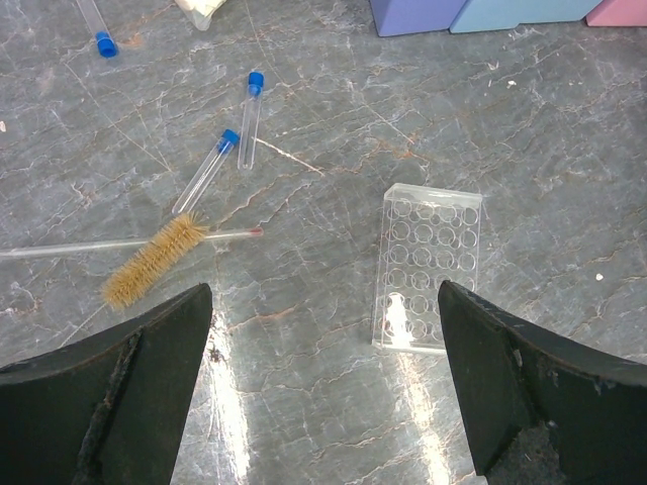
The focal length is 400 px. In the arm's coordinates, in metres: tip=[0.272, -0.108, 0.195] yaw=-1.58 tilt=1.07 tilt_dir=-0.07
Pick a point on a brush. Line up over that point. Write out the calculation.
Brush: at (183, 232)
Spot straight below the gripper: (300, 306)
Gap right in the picture ≈ -0.092 m
Gap up in the picture ≈ 0.055 m
Picture right, in the arm's axes = (cos(yaw), sin(yaw)) = (cos(-1.58), sin(-1.58)) = (-0.009, -1.000)
Picture up, in the arm's axes = (-sin(yaw), cos(yaw)) = (1.000, -0.009)
Move = gap right · picture right + gap up · picture up = -0.092 · (-0.009, -1.000) + 0.055 · (1.000, -0.009) = (0.056, 0.092) m
Target = tip + move = (0.272, -0.108) + (0.056, 0.092) = (0.328, -0.016) m
Length of the move = √(0.056² + 0.092²) = 0.108 m
Lined up before the move (within 0.02 m)? 0.108 ≥ 0.02, so no
